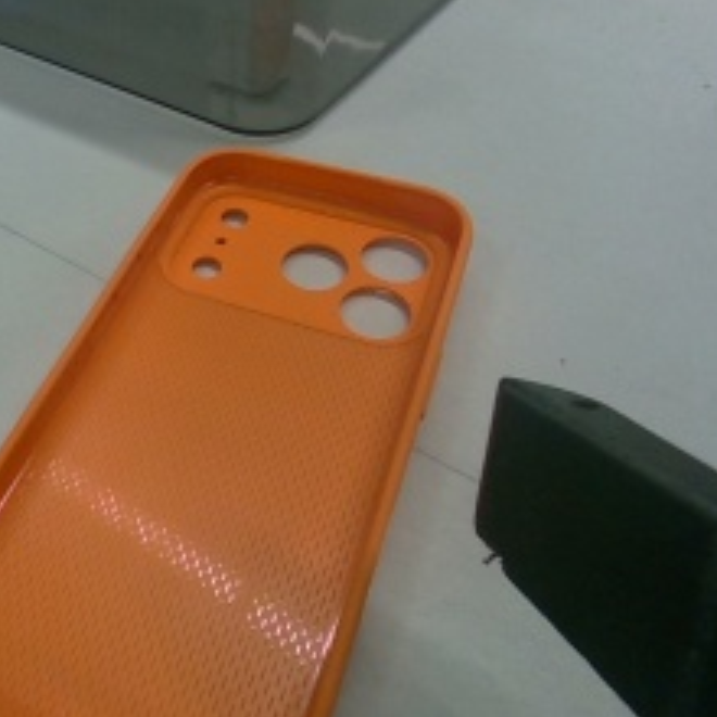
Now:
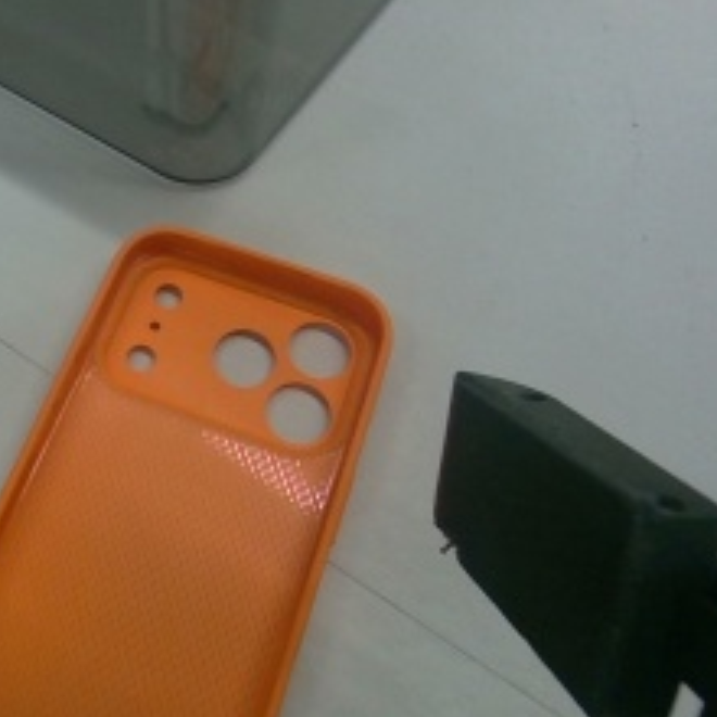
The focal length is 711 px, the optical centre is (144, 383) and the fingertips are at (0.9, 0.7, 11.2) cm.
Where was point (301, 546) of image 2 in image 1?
[379, 434]
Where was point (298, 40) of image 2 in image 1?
[358, 28]
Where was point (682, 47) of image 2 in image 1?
out of view
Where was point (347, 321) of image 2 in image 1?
[423, 232]
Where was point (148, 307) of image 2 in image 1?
[213, 227]
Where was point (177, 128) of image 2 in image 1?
[242, 96]
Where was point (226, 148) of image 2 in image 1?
[291, 107]
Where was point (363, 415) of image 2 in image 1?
[443, 312]
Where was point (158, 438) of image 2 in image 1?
[222, 333]
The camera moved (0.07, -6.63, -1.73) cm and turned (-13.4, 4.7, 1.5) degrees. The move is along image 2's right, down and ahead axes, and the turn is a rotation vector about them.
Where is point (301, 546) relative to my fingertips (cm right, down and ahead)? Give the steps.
Same point in image 1: (379, 434)
Lens distortion: small
Without the rotation = (379, 434) rotated by (13.4, -4.7, -1.5) degrees = (317, 262)
Disparity in y = 262 - 546 = -284 px
Pixels from centre = 262 - 383 = -121 px
Depth = (focal length · move down - pixels from centre · move ahead) / disparity = (711 · (-6.63) - (-121) · (-1.73)) / (-284) = (-4713.93 - 209.33) / (-284) = -4923.26 / (-284) = 17.3 cm
Right of the camera = (x - centre x) · depth / focal length = (301 - 144) · 17.3 / 711 = 3.8 cm
Down from the camera = (y - centre y) · depth / focal length = (546 - 383) · 17.3 / 711 = 4.0 cm
From the fingertips = (right, down, depth) - fingertips = (3.8, 4.0, 17.3) - (0.9, 0.7, 11.2) = (2.9, 3.3, 6.1) cm
Would closing now pinch that exact spot? no
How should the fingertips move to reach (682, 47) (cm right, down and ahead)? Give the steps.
Same point in image 1: out of view, so can't triangulate
Estimated depth ≈ 23.7 cm
Right of the camera ≈ 18.1 cm
Down from the camera ≈ -11.3 cm
From the fingertips = (right, down, depth) - fingertips = (18.1, -11.3, 23.7) - (0.9, 0.7, 11.2) = (17.2, -12.0, 12.5) cm
Would closing now pinch that exact spot? no
